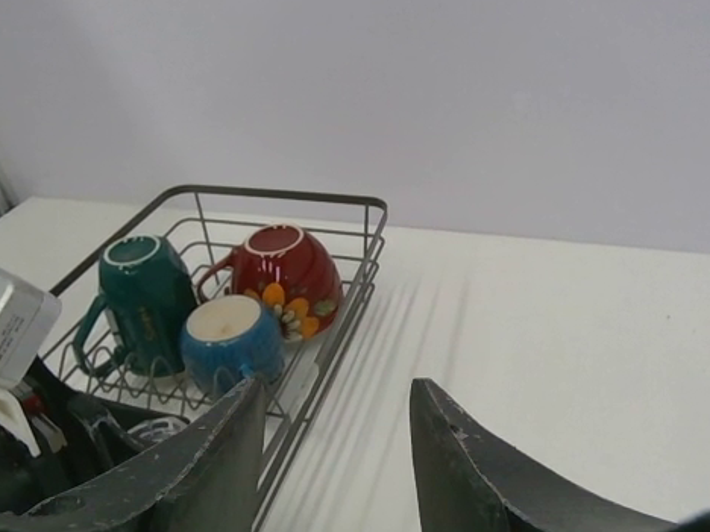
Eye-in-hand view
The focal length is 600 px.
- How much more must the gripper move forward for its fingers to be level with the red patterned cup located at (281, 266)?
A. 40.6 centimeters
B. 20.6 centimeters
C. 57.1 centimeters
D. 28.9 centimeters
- D
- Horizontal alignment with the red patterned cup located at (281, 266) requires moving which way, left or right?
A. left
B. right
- A
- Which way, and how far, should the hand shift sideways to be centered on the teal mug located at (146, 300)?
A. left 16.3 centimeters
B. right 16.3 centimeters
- A
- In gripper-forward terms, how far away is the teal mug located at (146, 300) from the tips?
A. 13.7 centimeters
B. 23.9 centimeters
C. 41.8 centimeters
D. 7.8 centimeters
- B
